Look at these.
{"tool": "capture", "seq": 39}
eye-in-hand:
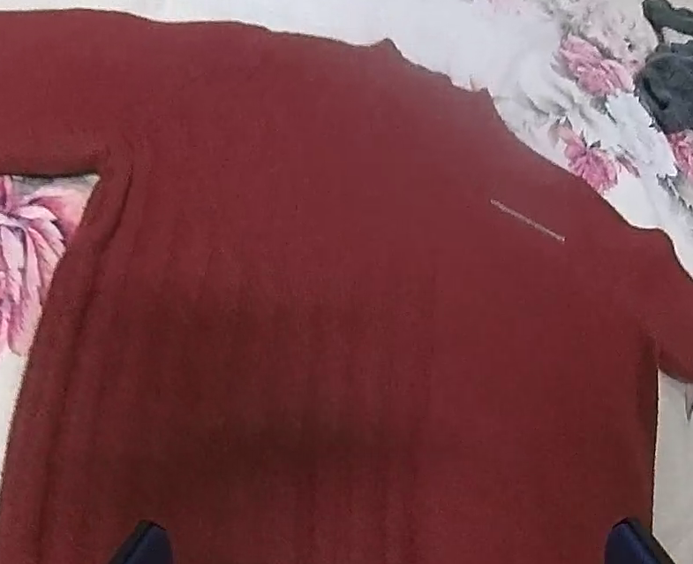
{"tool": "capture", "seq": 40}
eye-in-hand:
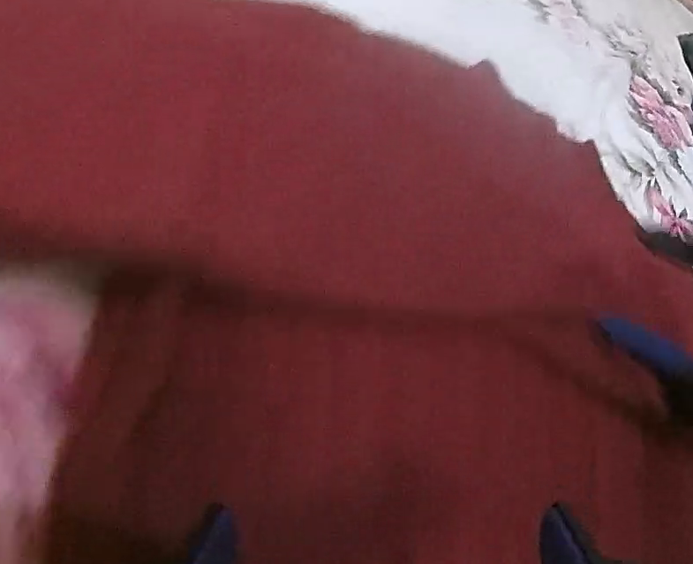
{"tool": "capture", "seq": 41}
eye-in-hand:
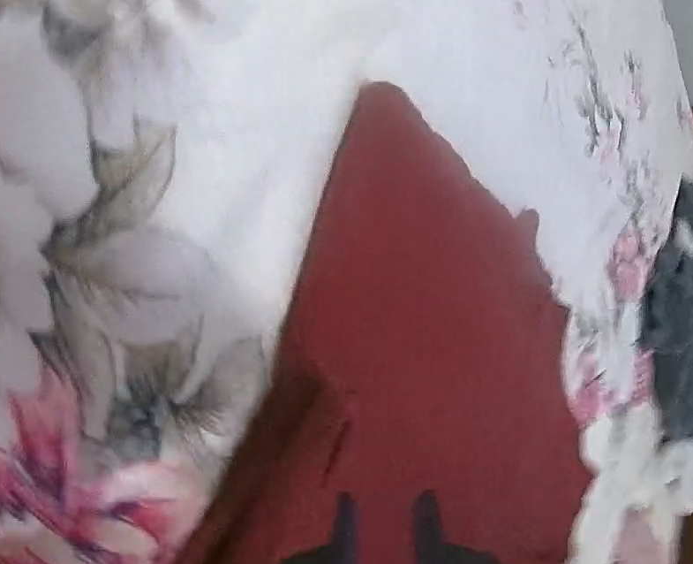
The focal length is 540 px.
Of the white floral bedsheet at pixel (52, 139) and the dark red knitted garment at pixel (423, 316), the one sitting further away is the dark red knitted garment.
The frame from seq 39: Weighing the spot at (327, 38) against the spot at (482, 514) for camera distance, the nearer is the spot at (482, 514).
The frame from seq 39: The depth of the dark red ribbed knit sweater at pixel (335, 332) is 0.329 m.
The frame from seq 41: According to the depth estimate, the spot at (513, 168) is 0.380 m from the camera.
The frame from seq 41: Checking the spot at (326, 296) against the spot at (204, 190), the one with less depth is the spot at (204, 190).
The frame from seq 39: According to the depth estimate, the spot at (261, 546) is 0.254 m from the camera.
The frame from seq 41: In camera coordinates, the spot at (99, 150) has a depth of 0.120 m.
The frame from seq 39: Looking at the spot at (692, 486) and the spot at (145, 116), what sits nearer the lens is the spot at (145, 116).
